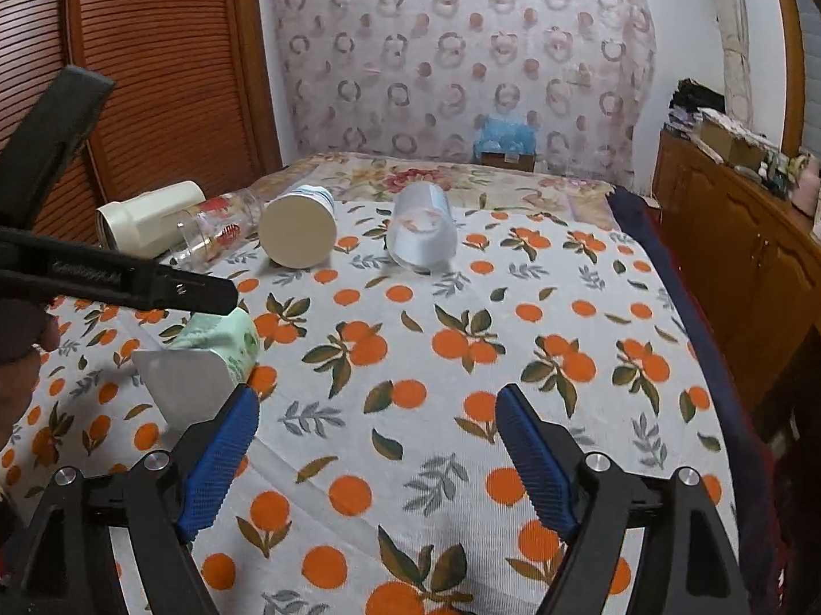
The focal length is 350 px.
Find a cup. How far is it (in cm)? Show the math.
Location: (422, 235)
Edge pixels: (389, 226), (454, 226)
Apparent size = 454 − 389 = 65 px
Real size ≈ 5.5 cm
Distance from the camera = focal length × real size ÷ apparent size = 350 × 5.5 ÷ 65 = 29.6 cm
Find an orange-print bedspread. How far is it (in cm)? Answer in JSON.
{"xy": [377, 522], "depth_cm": 14.0}
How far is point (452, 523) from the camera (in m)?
0.136
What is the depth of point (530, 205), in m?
1.051
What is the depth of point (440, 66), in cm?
173.0
